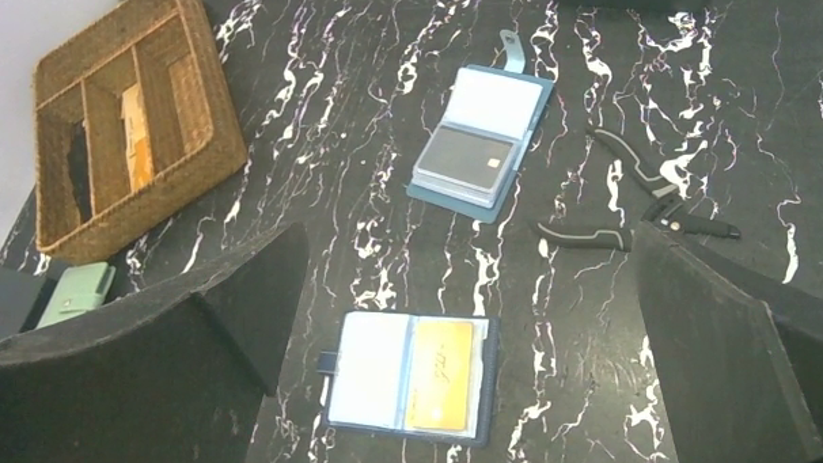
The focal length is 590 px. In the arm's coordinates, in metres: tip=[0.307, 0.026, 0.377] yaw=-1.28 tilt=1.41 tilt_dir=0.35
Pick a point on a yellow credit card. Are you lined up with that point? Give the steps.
Yellow credit card: pixel (440, 342)
Spot straight below the gripper: (635, 408)
Error right in the picture ≈ -0.156 m
Error up in the picture ≈ 0.060 m
Picture right, in the arm's axes = (cos(yaw), sin(yaw)) = (cos(-1.28), sin(-1.28)) = (0.287, -0.958)
Picture up, in the arm's axes = (-sin(yaw), cos(yaw)) = (0.958, 0.287)
Move = error right · picture right + error up · picture up = -0.156 · (0.287, -0.958) + 0.060 · (0.958, 0.287) = (0.013, 0.167) m
New position = tip + move = (0.307, 0.026) + (0.013, 0.167) = (0.320, 0.193) m
Distance to move = √(0.013² + 0.167²) = 0.168 m
Lined up (within 0.02 m)? 0.168 ≥ 0.02, so no
